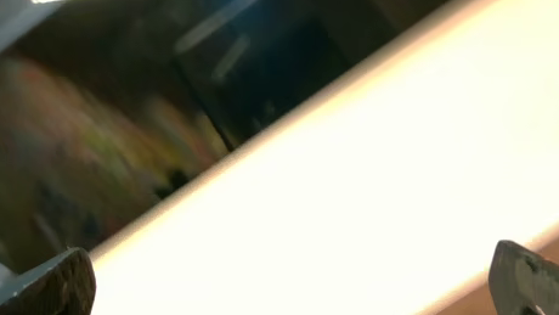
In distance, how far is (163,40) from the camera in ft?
2.395

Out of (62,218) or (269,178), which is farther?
(62,218)

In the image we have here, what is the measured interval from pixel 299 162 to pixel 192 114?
22.4cm

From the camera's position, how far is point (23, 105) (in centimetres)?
74.9

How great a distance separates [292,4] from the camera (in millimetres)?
708

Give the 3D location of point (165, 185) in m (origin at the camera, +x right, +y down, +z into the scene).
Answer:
(-0.205, 0.050, 0.721)

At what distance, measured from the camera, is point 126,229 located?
2.300ft

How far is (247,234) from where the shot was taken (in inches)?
26.01

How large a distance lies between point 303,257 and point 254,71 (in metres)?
0.335

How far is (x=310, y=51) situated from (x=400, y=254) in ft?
1.237

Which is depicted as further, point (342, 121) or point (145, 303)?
point (145, 303)

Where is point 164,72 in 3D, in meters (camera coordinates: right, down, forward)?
(-0.214, -0.159, 0.731)

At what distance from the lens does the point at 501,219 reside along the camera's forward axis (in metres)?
0.620

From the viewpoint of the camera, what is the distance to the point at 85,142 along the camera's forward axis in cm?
74.2

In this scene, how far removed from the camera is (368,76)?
626mm

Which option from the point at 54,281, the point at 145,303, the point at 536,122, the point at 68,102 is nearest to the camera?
the point at 54,281

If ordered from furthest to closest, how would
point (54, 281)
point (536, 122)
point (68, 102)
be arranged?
1. point (68, 102)
2. point (536, 122)
3. point (54, 281)

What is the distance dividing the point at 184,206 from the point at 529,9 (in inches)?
24.99

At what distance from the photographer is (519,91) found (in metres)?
0.602

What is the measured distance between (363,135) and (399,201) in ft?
0.392

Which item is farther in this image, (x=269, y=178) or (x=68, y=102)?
(x=68, y=102)

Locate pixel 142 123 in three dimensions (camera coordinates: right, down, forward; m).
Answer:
(-0.253, -0.064, 0.732)

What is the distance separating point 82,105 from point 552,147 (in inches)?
32.06
